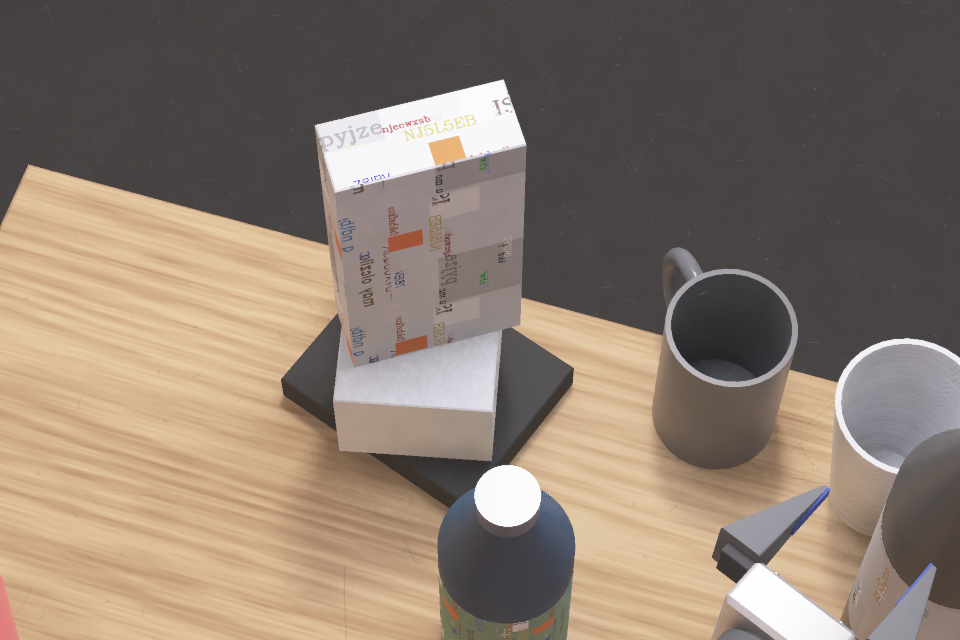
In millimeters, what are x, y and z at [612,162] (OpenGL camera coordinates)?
(138, 164, -2469)

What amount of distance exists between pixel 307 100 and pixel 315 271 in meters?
1.185

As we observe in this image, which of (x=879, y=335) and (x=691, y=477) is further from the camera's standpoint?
(x=879, y=335)

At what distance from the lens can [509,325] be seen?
1224 millimetres

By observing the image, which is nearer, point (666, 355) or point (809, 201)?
point (666, 355)

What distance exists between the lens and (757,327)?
1.260 m

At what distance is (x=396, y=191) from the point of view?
107.2 cm

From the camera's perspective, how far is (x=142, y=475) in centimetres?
128.3

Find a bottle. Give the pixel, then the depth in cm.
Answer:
(505,561), 108.7 cm

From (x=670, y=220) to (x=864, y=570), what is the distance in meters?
1.302

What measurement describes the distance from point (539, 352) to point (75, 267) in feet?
0.888

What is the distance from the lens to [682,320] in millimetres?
1249

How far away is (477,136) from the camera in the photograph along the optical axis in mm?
1070

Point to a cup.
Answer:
(887,421)

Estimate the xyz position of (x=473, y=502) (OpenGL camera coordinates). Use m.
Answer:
(-0.003, -0.085, -1.099)

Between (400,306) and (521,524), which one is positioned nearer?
(521,524)

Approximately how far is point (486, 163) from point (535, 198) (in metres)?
1.379

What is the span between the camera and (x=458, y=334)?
3.992 feet

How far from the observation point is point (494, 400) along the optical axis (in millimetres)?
1233
